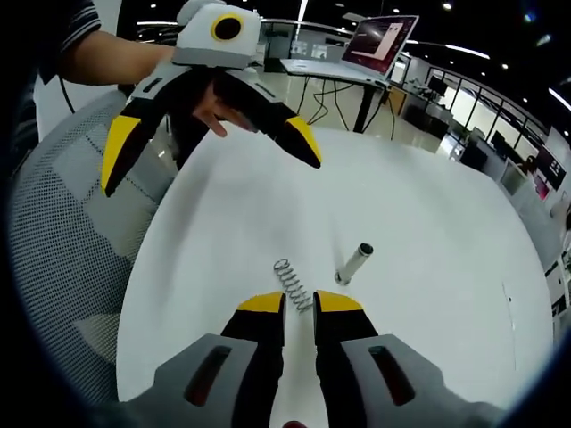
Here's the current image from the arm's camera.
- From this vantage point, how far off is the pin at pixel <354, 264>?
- 14.2 cm
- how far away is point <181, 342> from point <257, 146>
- 31.5 cm
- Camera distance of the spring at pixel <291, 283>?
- 16.2 cm
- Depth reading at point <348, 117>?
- 255.4 cm
